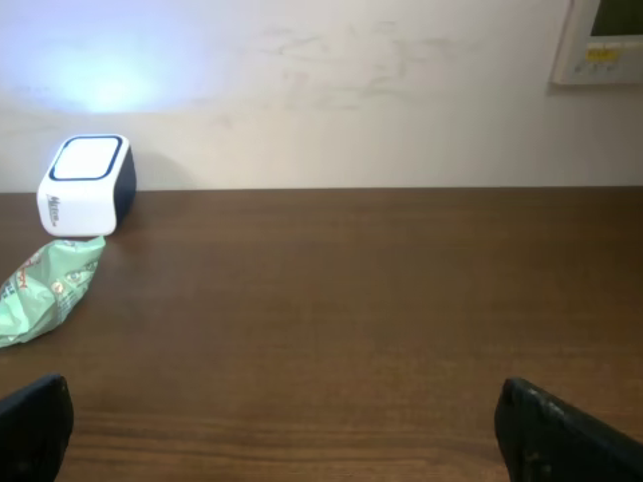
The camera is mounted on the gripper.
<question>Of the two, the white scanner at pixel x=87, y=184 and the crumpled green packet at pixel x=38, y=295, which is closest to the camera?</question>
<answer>the crumpled green packet</answer>
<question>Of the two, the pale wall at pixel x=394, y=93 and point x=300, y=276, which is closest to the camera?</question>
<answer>point x=300, y=276</answer>
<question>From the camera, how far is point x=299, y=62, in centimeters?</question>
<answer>55.2 centimeters</answer>
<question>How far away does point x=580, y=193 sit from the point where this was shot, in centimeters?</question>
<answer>63.8 centimeters</answer>
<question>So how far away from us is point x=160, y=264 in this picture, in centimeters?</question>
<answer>44.9 centimeters</answer>
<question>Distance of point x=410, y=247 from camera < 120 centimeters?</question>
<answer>yep</answer>
